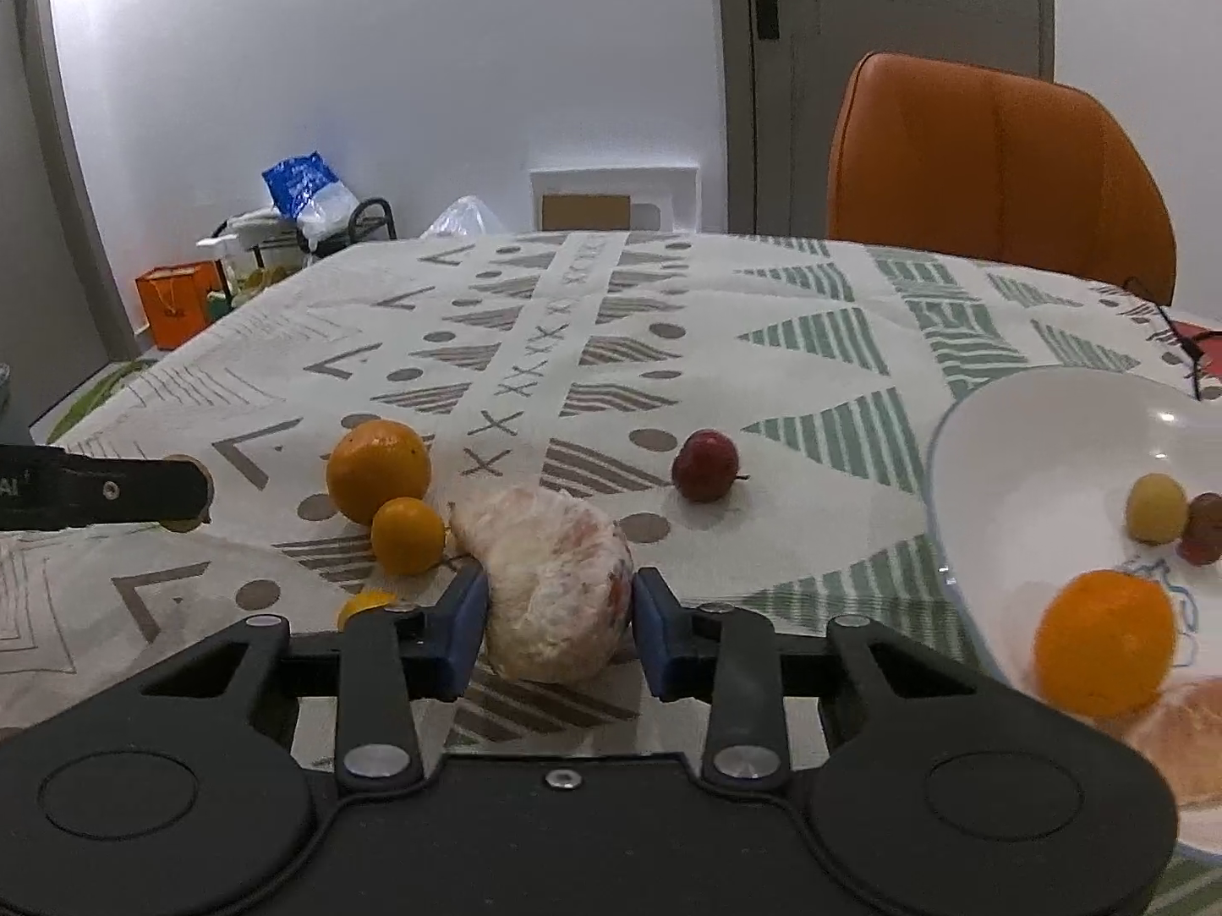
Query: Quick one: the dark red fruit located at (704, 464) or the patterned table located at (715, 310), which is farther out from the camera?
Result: Comparing how far the patterned table located at (715, 310) and the dark red fruit located at (704, 464) are from the camera, the farther is the patterned table.
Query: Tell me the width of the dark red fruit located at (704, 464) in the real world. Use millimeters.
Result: A grasp on the dark red fruit located at (704, 464) requires a jaw opening of about 25 mm.
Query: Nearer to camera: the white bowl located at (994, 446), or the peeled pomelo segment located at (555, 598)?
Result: Of the peeled pomelo segment located at (555, 598) and the white bowl located at (994, 446), the one nearer the lens is the peeled pomelo segment.
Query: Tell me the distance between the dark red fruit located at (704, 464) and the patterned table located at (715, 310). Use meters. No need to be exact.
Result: A straight line from the dark red fruit located at (704, 464) to the patterned table located at (715, 310) would be 0.15 m long.
